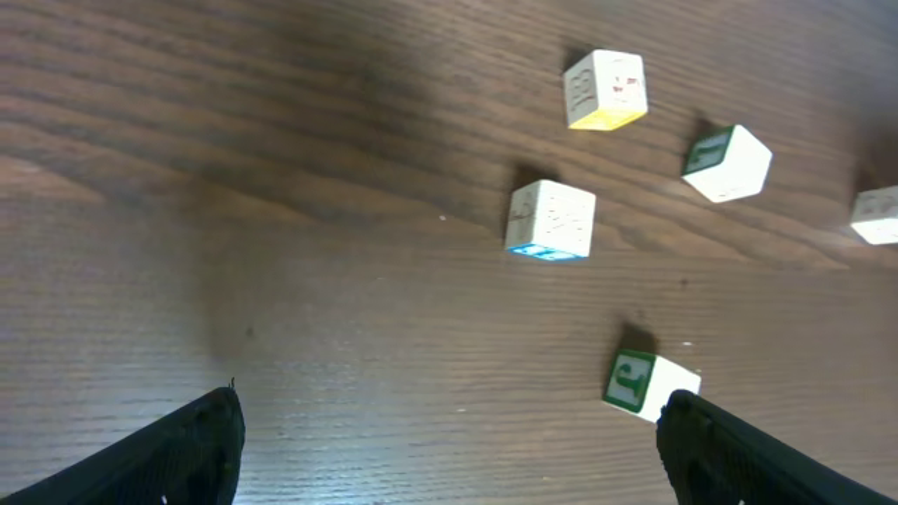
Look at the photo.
Question: Suppose the yellow-faced block at (606,89) gets bumped rightward in the photo. Does that move it toward the centre?
Answer: No.

Question: The yellow-faced block at (606,89) lands on which side, left or right, if the image is flipped side-to-side?
Answer: Left.

Question: In pixel coordinates where y counts downward from the top row, which of the teal-marked block at (550,220) or the yellow-faced block at (606,89) has the larger y value?
Answer: The teal-marked block.

